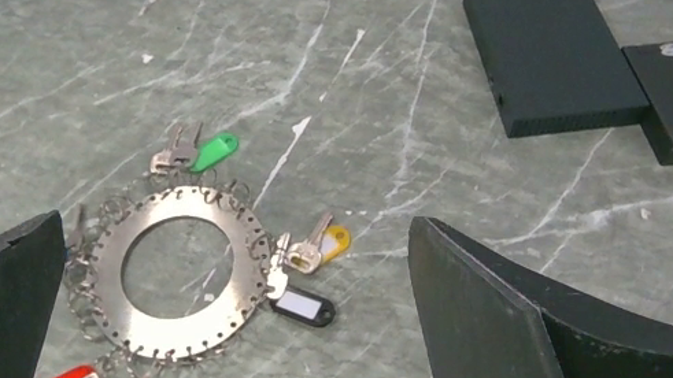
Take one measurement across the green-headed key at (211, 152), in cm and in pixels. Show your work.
Physical span ≈ 4.8 cm
Opposite edges: (190, 167), (236, 136)
Span in the image = √((236 - 190)² + (167 - 136)²) = 55 px
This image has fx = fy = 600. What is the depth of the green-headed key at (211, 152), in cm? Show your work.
Depth = focal length × physical span / span in the image = 600 × 4.8 / 55 = 52.4 cm
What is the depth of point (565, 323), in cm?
7.5
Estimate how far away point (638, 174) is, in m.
0.436
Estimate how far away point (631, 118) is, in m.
0.452
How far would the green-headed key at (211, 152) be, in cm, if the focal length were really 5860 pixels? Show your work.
Depth = focal length × physical span / span in the image = 5860 × 4.8 / 55 = 511.4 cm
